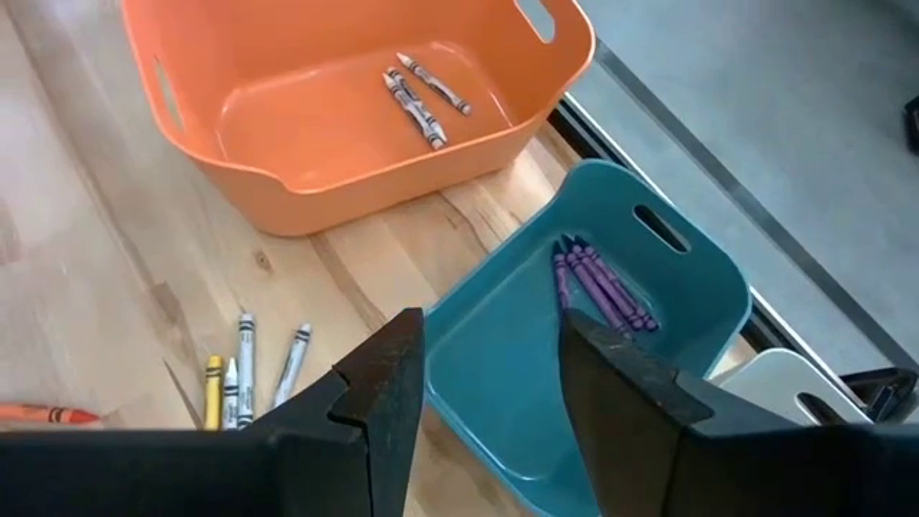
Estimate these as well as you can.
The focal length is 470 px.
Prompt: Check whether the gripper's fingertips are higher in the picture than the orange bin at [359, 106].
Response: No.

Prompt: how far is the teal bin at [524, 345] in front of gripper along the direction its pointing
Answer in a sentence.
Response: In the pointing direction, the distance still to close between the jaws and the teal bin at [524, 345] is 0.195 m.

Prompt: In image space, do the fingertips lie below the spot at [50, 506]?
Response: No.

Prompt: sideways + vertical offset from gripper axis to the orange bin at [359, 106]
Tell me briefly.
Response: The gripper should go 0.096 m left and 0.035 m up.

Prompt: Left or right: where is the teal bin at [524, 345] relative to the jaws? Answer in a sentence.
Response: Relative to the gripper, the teal bin at [524, 345] is on the right.

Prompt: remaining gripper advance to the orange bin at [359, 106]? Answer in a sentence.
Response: Along the gripper's pointing direction, the orange bin at [359, 106] lies ahead of the fingertips by 0.326 m.

